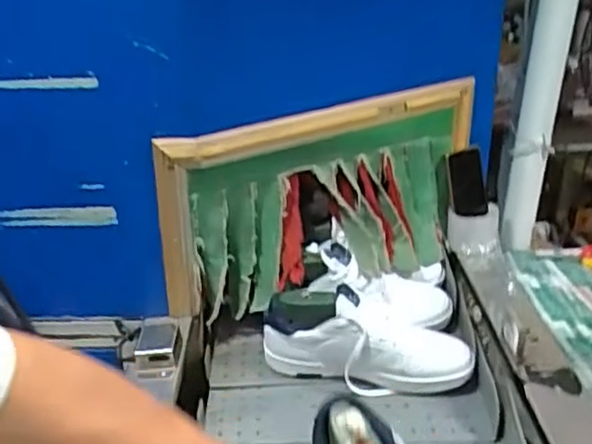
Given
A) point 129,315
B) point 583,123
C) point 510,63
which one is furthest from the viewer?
point 510,63

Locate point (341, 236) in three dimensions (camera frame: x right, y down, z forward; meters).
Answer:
(0.071, 0.023, 1.079)

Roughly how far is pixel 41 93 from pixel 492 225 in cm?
76.5

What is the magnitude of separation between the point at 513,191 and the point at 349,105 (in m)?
0.504

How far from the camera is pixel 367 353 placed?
92.5 cm

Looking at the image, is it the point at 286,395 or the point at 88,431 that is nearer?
the point at 88,431

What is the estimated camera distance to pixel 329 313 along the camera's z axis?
3.056ft

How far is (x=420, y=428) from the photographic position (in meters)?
0.894

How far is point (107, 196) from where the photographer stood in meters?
0.944

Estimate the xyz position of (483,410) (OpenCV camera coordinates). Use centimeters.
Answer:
(24.5, 24.7, 90.7)

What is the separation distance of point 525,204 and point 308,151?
600mm

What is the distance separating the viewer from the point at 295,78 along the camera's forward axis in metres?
0.842

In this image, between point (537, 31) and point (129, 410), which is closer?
point (129, 410)

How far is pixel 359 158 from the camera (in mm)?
1078

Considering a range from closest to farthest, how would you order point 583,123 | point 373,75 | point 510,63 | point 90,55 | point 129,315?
point 90,55 → point 373,75 → point 129,315 → point 583,123 → point 510,63

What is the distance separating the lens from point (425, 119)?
112.2cm

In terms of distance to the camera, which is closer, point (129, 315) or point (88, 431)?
point (88, 431)

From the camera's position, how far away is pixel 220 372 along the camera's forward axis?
38.67 inches

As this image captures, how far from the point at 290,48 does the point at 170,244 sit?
1.228ft

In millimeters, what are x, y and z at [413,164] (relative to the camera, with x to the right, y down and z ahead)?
(199, -98, 1169)

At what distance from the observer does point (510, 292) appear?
3.569 ft

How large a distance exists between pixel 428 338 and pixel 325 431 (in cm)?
45.3

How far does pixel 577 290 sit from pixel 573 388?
379 mm
